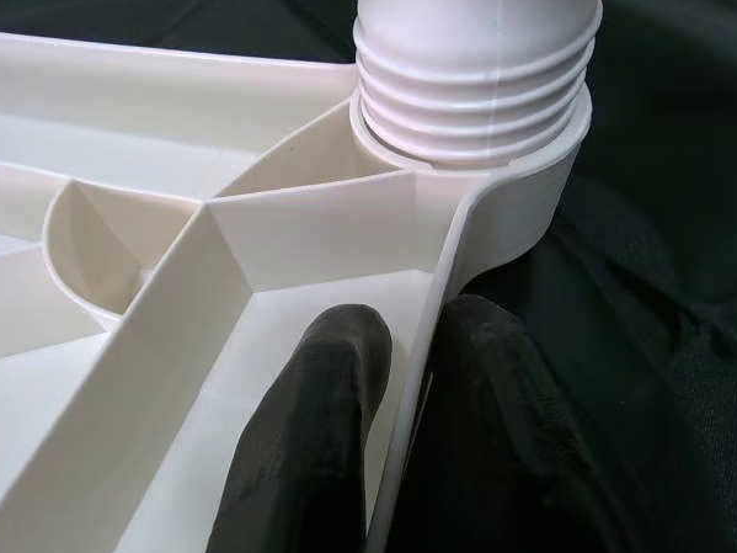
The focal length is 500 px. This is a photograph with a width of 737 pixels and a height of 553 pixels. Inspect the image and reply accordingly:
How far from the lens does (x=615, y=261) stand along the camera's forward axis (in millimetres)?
131

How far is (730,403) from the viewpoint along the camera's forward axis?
0.108 m

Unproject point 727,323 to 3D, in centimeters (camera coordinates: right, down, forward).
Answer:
(8.4, 1.1, 11.7)

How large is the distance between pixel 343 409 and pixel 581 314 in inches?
3.44

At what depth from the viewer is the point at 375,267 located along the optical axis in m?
0.134

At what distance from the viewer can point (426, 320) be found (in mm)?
90

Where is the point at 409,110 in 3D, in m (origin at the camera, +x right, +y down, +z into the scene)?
(0.009, -0.036, 0.110)

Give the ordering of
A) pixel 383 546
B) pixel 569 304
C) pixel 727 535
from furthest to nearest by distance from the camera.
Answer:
pixel 569 304
pixel 727 535
pixel 383 546

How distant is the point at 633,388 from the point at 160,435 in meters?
0.112

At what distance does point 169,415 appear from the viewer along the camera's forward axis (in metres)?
0.122

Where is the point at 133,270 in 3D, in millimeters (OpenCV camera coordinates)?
(-73, -2, 154)

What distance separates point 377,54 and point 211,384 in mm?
92

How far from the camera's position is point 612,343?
12.2 cm

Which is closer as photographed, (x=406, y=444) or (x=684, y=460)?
(x=406, y=444)

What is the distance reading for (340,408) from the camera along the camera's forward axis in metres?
0.061

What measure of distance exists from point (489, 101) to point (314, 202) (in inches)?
1.77

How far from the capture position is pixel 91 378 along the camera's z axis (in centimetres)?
10.0

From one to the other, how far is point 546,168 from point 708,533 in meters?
0.078

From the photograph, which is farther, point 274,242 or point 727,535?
point 274,242

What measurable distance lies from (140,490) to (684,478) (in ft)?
0.385

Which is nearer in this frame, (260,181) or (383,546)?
(383,546)

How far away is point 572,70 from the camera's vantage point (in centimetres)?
10.4

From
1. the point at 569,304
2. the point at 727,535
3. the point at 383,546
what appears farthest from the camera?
the point at 569,304
